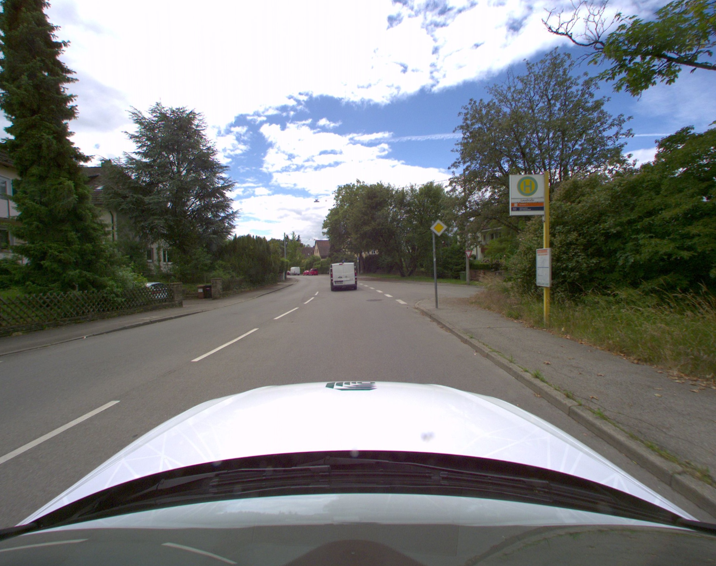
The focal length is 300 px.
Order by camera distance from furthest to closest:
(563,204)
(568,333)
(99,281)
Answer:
(99,281) > (563,204) > (568,333)

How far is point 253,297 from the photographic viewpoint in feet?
63.9

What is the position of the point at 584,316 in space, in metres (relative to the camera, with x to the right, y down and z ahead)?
(4.33, 0.62, 6.07)

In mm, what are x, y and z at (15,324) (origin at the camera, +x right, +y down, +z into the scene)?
(-9886, 1169, 8381)

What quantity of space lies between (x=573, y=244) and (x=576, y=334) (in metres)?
2.95

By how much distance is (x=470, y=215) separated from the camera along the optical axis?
42.3 ft

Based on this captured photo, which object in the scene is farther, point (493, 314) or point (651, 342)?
point (493, 314)

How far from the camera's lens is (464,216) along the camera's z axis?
489 inches

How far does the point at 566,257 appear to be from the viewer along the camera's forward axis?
764 cm

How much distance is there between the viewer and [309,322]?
346 inches

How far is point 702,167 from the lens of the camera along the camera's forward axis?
6687 millimetres

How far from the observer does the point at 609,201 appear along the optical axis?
725cm

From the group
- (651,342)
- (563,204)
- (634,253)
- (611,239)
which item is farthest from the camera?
(563,204)

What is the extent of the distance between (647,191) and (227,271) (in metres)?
22.1

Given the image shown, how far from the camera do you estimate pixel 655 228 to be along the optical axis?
623 centimetres

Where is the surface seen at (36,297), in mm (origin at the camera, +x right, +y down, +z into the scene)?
(-11000, 479, 9918)

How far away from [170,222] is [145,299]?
1087 centimetres

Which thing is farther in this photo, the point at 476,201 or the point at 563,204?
the point at 476,201

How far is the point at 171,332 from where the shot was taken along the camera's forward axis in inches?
330

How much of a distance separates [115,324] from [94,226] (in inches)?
169

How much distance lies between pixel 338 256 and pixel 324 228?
16.2m

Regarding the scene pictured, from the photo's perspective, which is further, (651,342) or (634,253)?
(634,253)

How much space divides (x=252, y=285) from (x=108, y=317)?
13.7m
